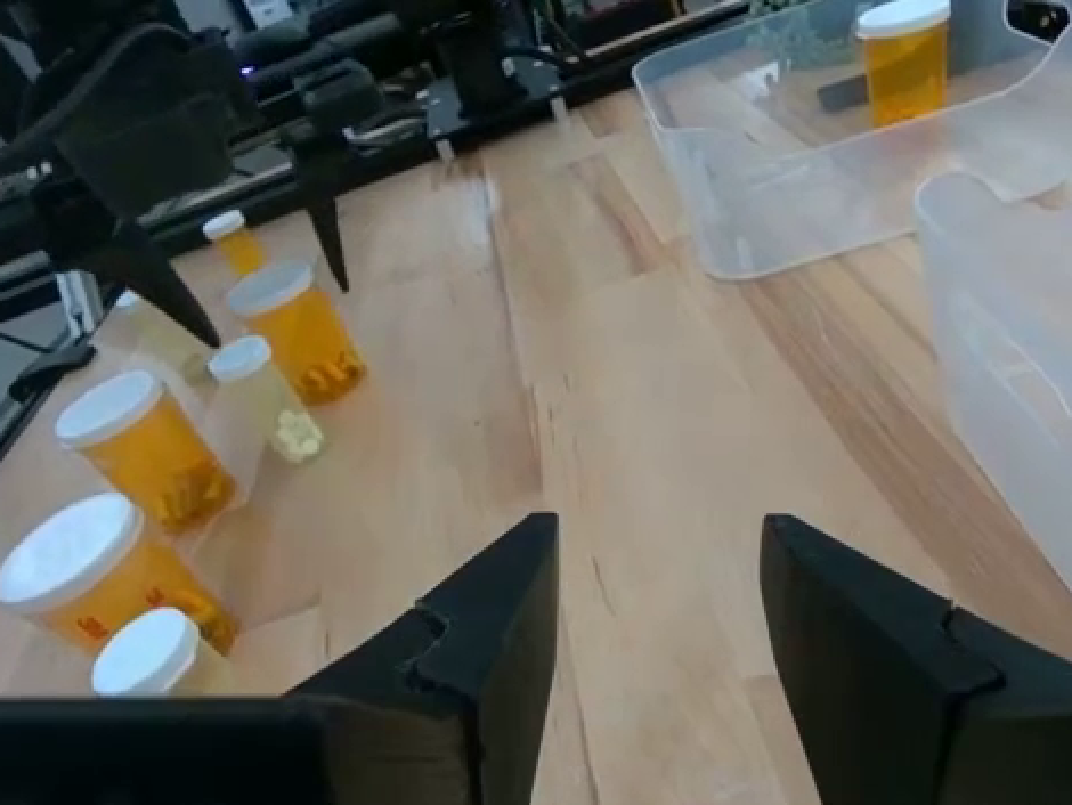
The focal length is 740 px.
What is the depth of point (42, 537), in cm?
24.5
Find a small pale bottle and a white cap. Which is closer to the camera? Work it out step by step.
Small pale bottle: at (242, 366), depth ≈ 32.0 cm
White cap: at (80, 543), depth ≈ 23.7 cm
Compare the depths: 23.7 < 32.0
Closer: white cap
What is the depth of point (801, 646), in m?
0.09
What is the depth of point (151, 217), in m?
0.71
